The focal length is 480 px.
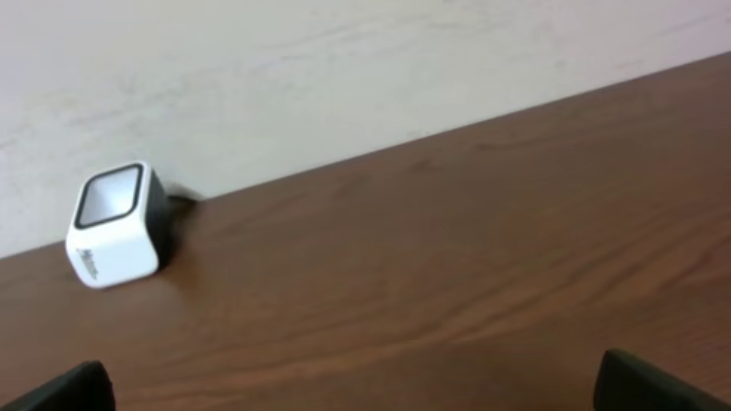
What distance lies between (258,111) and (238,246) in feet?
0.567

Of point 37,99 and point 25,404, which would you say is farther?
point 37,99

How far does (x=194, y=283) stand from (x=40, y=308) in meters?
0.181

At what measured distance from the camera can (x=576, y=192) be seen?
1.378 ft

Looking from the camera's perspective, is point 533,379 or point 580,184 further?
point 580,184

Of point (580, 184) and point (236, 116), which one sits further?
point (236, 116)

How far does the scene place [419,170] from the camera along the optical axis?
0.527 m

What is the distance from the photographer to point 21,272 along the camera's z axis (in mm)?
562

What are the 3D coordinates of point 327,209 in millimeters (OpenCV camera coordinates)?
(-40, 4, 506)

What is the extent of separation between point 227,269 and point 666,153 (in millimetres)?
415

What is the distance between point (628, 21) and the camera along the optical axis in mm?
566

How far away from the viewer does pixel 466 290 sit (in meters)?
0.348

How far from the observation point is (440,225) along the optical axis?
1.406 feet

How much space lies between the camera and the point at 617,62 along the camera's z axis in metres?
0.587

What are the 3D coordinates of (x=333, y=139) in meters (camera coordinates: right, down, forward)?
(-0.039, -0.080, 0.593)

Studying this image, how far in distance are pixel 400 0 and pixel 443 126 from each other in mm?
154

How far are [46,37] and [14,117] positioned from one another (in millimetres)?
108

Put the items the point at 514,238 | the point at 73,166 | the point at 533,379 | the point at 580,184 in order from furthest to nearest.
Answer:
the point at 73,166
the point at 580,184
the point at 514,238
the point at 533,379

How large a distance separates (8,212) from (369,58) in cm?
49.8

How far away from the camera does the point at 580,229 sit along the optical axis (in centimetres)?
37.5

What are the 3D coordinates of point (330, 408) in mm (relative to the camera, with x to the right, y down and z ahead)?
(-21, 124, 287)

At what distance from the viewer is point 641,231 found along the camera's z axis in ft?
1.170

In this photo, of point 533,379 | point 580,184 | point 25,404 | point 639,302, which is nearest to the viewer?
point 25,404
